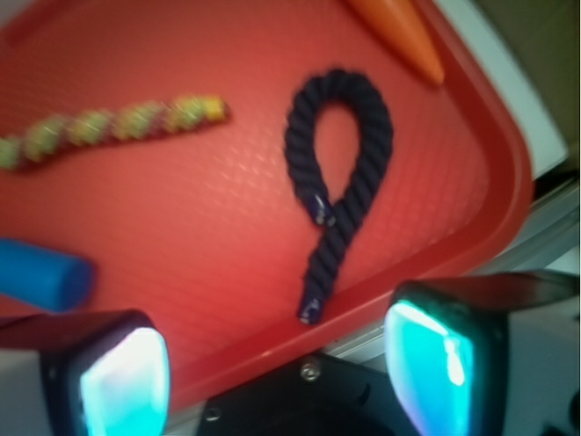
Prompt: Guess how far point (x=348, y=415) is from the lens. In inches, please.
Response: 6.0 inches

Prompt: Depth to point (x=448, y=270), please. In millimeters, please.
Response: 157 millimeters

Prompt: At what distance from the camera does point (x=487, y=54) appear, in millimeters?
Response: 180 millimeters

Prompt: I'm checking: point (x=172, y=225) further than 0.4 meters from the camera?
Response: no

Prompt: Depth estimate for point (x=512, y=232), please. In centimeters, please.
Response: 15.5 centimeters

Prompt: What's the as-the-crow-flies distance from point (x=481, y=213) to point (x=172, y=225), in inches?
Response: 7.2 inches

